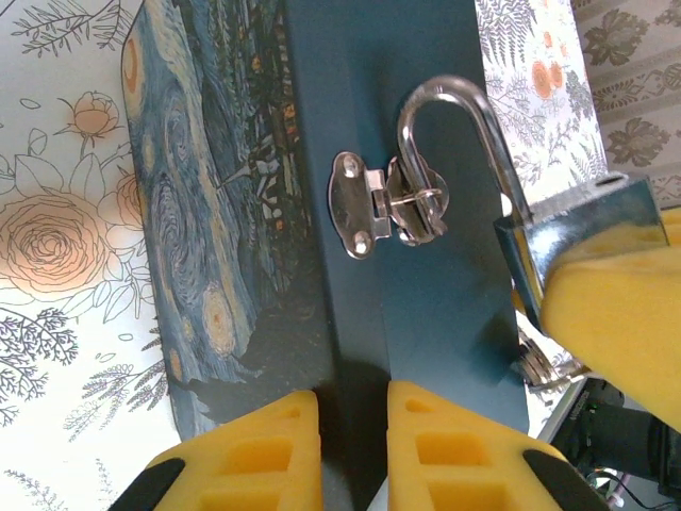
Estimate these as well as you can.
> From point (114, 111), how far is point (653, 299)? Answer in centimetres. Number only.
19.9
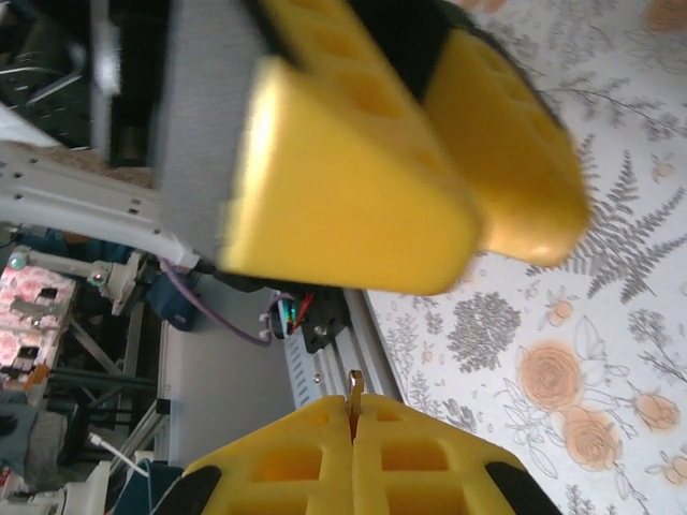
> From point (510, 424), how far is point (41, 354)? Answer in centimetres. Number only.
403.7
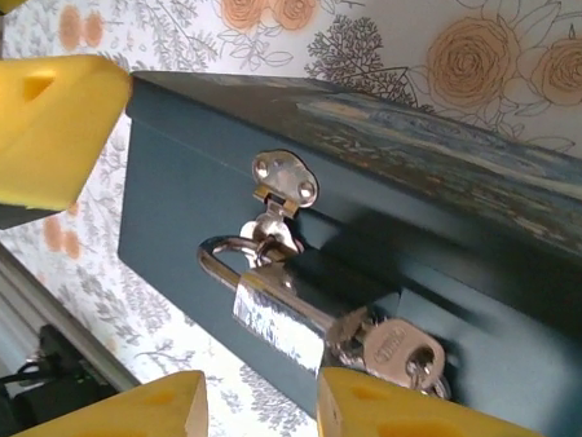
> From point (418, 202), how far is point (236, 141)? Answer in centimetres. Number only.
5.6
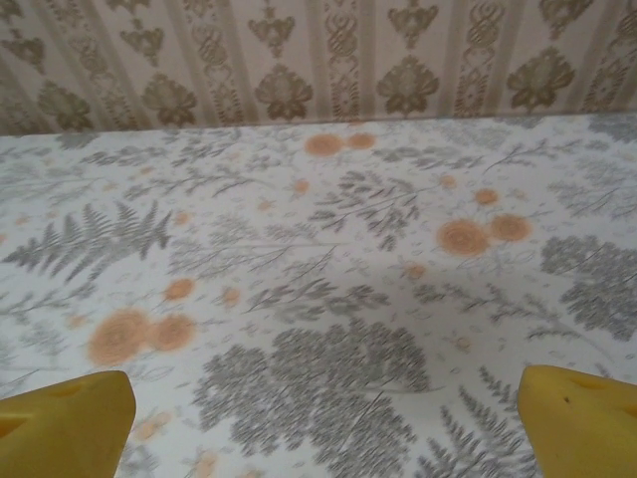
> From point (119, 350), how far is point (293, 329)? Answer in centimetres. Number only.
13.0
